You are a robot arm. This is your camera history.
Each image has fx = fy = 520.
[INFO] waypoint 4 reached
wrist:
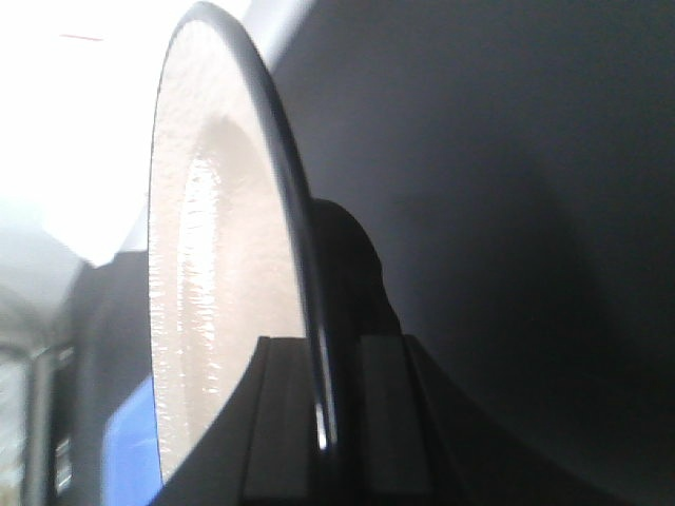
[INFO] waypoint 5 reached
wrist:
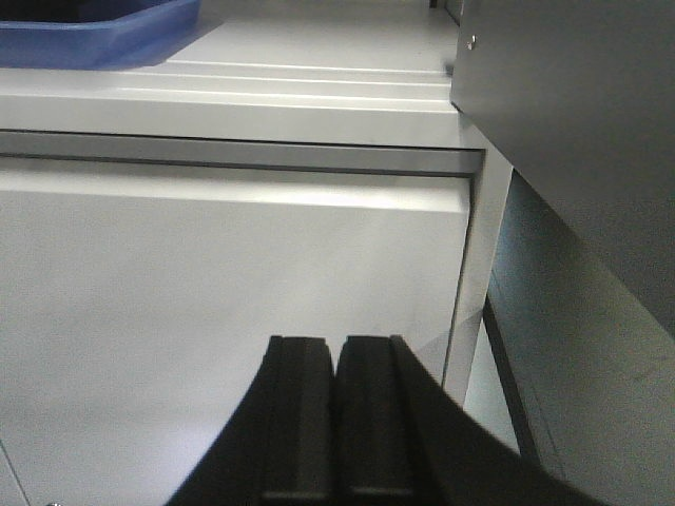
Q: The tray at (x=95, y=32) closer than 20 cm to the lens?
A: no
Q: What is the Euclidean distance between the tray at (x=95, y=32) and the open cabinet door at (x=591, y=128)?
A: 29.5 cm
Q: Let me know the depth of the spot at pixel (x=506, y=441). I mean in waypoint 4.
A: 7.4 cm
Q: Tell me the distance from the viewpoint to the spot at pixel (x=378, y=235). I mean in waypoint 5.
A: 36.5 cm
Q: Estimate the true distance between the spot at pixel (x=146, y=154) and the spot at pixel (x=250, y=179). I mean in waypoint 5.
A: 7.0 cm
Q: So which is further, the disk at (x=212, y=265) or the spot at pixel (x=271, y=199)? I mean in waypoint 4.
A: the disk at (x=212, y=265)
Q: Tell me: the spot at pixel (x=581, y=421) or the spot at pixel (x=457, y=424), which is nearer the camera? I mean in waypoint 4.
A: the spot at pixel (x=457, y=424)
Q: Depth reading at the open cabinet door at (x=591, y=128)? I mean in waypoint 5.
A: 17.7 cm
